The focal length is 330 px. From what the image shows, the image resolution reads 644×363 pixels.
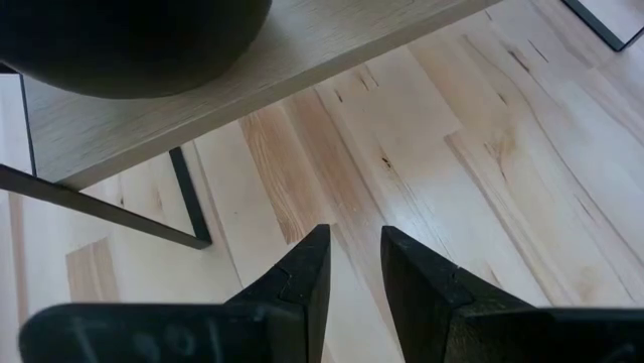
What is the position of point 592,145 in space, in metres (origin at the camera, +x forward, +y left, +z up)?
(0.269, -0.224, 0.030)

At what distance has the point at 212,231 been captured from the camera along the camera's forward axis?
10.68 inches

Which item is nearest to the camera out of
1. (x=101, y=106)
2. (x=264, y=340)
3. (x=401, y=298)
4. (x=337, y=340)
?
(x=264, y=340)

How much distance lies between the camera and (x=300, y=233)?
0.870ft

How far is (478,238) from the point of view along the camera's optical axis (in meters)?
0.253

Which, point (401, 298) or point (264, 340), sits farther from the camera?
point (401, 298)

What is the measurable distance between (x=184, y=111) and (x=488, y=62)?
0.903ft

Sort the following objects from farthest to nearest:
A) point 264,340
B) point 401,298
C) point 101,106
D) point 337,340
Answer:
point 337,340
point 101,106
point 401,298
point 264,340

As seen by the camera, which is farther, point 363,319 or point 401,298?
point 363,319

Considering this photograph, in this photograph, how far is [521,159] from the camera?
26.9cm

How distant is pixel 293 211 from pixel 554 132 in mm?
230

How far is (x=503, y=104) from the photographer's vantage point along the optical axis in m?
0.286

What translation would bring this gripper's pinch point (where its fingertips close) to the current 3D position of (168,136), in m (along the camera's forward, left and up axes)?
(0.038, 0.079, 0.039)

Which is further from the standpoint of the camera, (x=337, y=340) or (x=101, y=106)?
(x=337, y=340)

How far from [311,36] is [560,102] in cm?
24.6

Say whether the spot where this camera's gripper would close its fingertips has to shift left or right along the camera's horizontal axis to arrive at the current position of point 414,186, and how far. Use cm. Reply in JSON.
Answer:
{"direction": "right", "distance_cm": 6.6}

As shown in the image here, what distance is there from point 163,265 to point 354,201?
0.164 meters

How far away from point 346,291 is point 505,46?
0.869 feet

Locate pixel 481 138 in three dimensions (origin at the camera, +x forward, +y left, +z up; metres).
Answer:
(0.277, -0.136, 0.036)

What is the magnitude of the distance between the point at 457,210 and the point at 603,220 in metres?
0.109

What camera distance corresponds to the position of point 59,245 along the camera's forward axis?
0.278m

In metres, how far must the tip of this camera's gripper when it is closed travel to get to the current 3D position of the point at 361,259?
0.153

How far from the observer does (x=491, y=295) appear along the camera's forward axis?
2.39 inches

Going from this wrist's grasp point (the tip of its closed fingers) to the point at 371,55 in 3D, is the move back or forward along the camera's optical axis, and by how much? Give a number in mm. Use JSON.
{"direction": "forward", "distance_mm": 50}

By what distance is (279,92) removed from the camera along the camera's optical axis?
0.514ft

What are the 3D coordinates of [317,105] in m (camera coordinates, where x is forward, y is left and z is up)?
(0.299, 0.003, 0.069)

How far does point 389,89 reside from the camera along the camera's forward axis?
29.9cm
